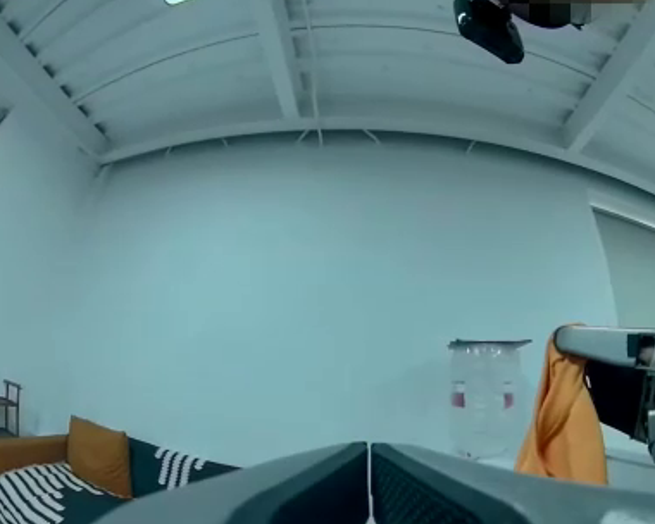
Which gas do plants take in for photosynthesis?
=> Plants take in carbon dioxide for photosynthesis.
Could you estimate how far the cloth located at column 566, row 428 is from the camera? In cm, please.
=> About 12.9 centimetres from the camera.
Between pixel column 331, row 188 and pixel column 305, row 426, what's closest to the camera?
=> Pixel column 305, row 426, it seems.
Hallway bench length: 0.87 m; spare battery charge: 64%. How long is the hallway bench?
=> The hallway bench is 0.87 m long.
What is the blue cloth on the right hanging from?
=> It's orange, not blue; a grey arm-like part.
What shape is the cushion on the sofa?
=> The cushion is roughly square.
Depth of pixel column 187, row 474 from the viewer? In cm, please.
=> It's about 93.8 centimetres away.
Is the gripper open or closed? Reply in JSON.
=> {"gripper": "closed"}
